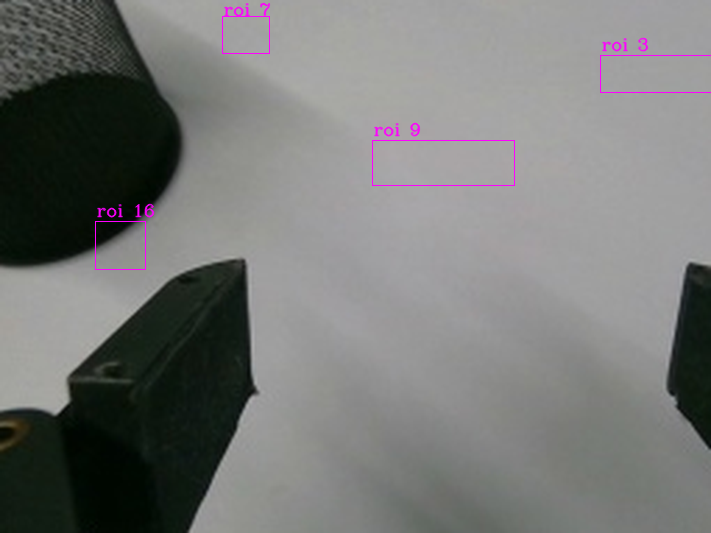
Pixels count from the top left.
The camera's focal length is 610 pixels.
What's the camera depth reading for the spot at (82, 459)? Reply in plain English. Roughly 2.5 inches from the viewpoint.
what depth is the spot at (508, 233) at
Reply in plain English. About 7.3 inches from the camera.
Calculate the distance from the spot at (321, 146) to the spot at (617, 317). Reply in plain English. Around 4.4 inches.
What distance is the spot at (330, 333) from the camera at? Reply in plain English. Its depth is about 6.9 inches.
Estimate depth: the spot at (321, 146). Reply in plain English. The depth is 8.4 inches.
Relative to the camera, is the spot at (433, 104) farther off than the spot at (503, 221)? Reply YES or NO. YES
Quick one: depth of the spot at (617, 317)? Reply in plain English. The spot at (617, 317) sits about 6.6 inches away.
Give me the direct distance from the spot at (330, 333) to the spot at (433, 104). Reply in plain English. About 3.8 inches, straight-line.
